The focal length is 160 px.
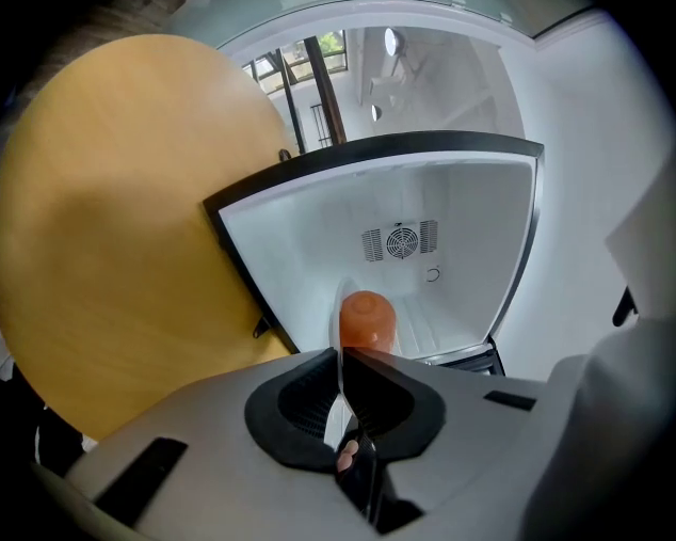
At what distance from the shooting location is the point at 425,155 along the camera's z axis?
12.6cm

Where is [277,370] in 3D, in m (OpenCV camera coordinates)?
(-0.031, 0.052, 0.073)

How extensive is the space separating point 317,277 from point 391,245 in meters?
0.226

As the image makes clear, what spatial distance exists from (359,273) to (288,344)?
0.859ft

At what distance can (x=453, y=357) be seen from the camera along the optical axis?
28.0cm

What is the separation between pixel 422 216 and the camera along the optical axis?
1.144 ft

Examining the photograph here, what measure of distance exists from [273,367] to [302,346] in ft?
0.872

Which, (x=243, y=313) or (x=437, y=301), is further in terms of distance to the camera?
(x=437, y=301)

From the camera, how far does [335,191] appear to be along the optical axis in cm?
33.7

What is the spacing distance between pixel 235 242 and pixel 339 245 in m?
0.261

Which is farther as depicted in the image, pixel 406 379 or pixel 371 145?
pixel 371 145

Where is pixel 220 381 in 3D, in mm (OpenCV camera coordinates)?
(-57, 54, 58)

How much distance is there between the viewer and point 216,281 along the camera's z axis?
0.202 m

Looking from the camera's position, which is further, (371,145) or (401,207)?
(401,207)

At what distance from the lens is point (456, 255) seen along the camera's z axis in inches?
14.08

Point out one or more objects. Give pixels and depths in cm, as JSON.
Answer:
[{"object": "round vent", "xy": [402, 244], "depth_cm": 39.4}]

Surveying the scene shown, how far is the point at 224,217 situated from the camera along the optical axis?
175 millimetres

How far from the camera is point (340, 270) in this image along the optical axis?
451 millimetres
